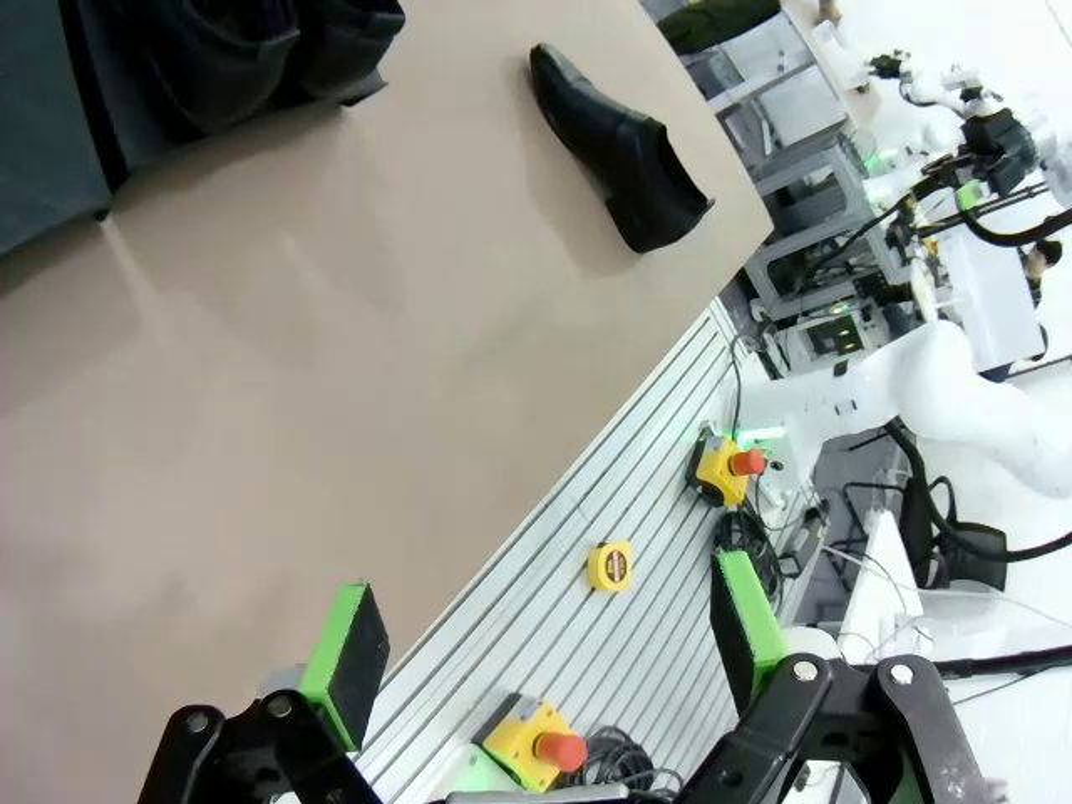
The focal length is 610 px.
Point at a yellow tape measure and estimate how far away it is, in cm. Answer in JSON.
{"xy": [612, 565], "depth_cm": 71.1}
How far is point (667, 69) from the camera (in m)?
0.858
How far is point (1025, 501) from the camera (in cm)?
259.0
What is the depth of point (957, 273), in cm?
217.7
